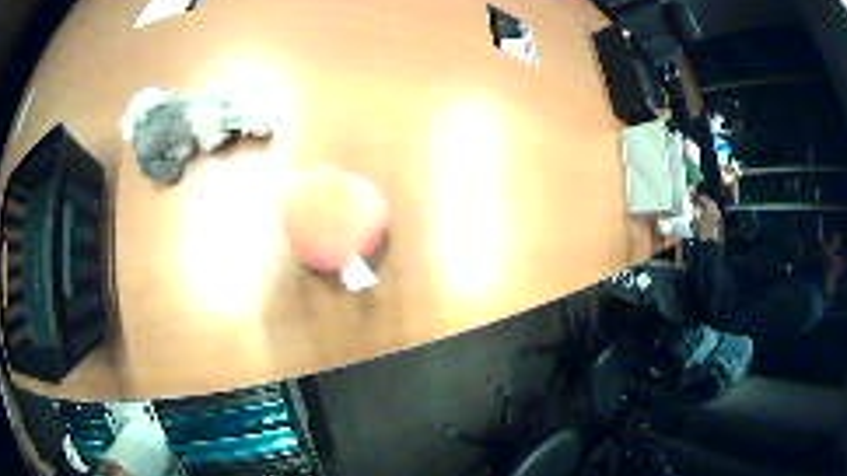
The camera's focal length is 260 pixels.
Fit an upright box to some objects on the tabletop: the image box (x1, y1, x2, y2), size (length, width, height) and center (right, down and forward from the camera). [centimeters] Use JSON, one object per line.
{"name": "pink round object", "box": [284, 168, 388, 273], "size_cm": [11.6, 11.3, 9.9], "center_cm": [-11.7, -2.4, 32.6]}

